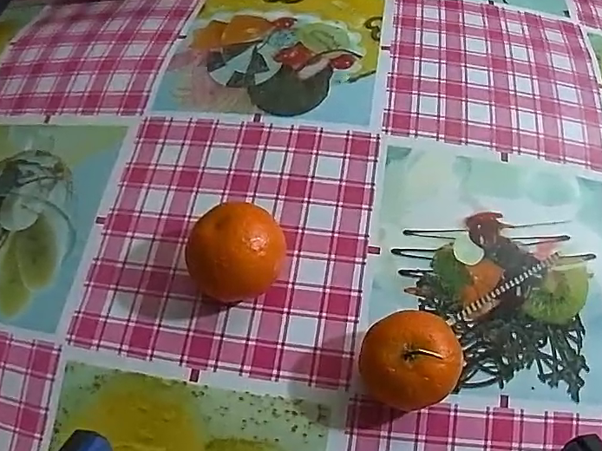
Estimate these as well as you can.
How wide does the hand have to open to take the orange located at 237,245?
Around 3.9 centimetres.
